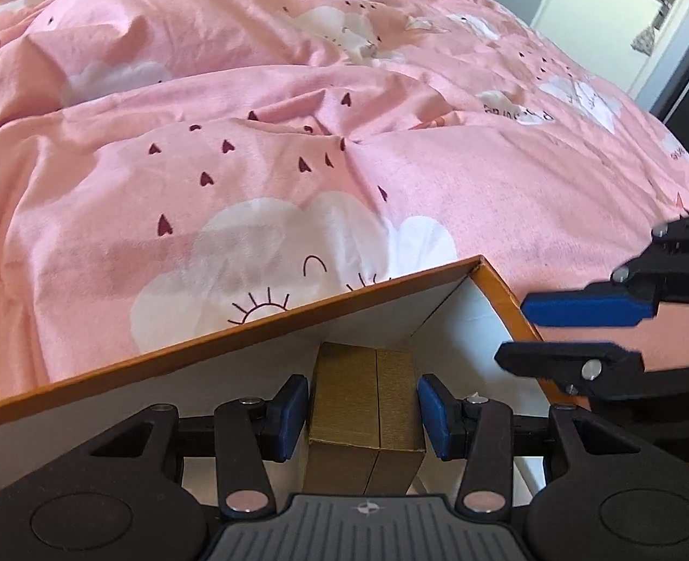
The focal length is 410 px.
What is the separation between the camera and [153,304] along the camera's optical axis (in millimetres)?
234

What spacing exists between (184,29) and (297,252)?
0.311 m

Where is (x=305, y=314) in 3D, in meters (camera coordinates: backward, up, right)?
(-0.143, -0.012, -0.014)

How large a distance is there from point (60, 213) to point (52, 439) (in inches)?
6.48

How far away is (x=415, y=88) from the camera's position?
40.5cm

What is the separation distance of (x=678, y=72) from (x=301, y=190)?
208.7cm

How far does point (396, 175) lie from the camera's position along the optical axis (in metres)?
0.297

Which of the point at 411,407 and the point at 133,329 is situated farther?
the point at 133,329

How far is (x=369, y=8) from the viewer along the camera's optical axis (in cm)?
58.2

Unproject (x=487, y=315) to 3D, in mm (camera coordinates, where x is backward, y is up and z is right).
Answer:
(-189, -17, 70)

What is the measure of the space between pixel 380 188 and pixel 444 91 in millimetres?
254

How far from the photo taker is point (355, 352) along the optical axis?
16.3cm

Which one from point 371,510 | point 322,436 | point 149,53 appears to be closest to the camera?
point 371,510

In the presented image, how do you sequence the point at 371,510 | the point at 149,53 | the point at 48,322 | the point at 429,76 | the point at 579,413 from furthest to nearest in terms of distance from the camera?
the point at 429,76 → the point at 149,53 → the point at 48,322 → the point at 579,413 → the point at 371,510

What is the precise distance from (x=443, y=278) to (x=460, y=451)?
0.098 metres

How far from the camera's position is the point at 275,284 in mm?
272

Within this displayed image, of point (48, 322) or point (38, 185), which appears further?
point (38, 185)

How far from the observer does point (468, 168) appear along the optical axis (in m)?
0.272

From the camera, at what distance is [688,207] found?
1.649 feet

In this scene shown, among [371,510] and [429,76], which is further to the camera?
[429,76]

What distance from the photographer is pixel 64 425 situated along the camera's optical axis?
0.394 feet

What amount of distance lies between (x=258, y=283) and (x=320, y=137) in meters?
0.153

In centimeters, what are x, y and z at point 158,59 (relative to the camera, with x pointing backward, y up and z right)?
(-37.1, 24.8, -21.3)
